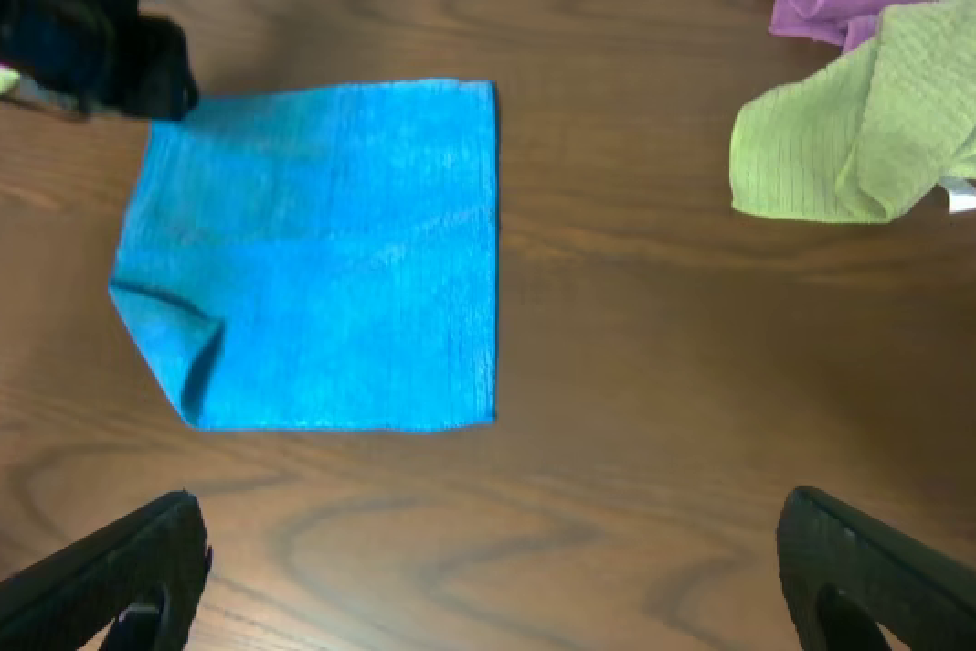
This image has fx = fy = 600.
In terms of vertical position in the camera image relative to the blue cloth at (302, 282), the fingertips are further down.
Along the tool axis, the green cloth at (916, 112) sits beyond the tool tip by 31.8 centimeters.
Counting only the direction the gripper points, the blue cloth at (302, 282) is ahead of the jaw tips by 34.2 centimeters.
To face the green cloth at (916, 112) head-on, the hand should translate 26.9 centimeters right and 3.6 centimeters up.
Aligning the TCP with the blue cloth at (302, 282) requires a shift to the left.
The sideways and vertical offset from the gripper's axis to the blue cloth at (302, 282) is 13.7 centimeters left and 8.8 centimeters down.
